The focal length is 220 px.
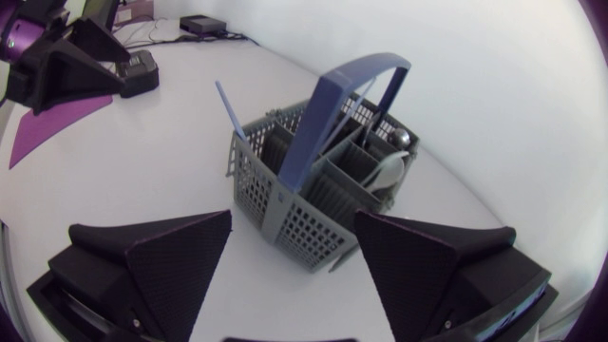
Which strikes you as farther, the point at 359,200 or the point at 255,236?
the point at 255,236

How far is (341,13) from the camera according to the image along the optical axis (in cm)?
49.1

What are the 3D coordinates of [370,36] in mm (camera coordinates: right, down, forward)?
(196, -325, 477)

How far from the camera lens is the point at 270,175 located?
17.9cm

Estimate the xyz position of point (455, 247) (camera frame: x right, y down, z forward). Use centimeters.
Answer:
(4.1, 2.2, 4.1)

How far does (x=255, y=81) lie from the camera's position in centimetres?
51.3

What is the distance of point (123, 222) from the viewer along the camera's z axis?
20.3 cm

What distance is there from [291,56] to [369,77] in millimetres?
618

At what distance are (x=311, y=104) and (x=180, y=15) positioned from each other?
146.3 cm

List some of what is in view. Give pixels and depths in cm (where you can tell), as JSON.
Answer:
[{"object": "pale spoon", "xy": [389, 171], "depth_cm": 21.8}, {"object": "thin blue rod", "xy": [228, 104]}]

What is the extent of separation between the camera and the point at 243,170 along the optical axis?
21.3cm

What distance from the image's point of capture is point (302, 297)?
0.210 meters

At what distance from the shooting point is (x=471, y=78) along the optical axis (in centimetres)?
35.2

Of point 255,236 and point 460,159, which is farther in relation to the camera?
point 460,159

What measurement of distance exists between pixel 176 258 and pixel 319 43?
658mm

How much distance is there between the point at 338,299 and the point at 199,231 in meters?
0.218

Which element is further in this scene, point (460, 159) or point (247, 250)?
point (460, 159)

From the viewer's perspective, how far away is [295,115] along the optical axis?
264 millimetres
